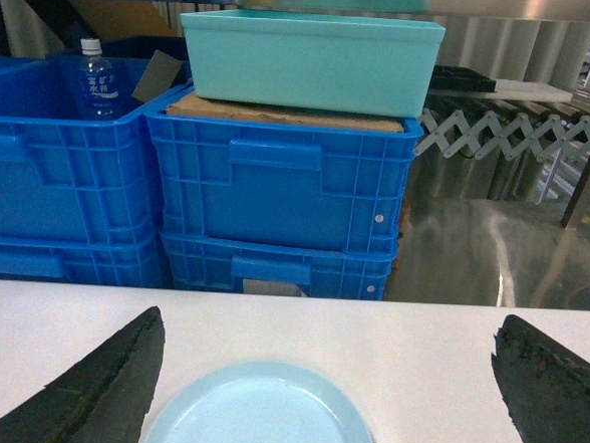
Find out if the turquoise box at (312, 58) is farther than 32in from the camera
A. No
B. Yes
A. No

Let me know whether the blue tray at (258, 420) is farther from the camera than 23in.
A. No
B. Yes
A. No

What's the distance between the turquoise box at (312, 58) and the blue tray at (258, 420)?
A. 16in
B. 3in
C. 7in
A. 16in

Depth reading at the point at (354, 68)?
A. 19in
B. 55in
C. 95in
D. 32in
A. 19in

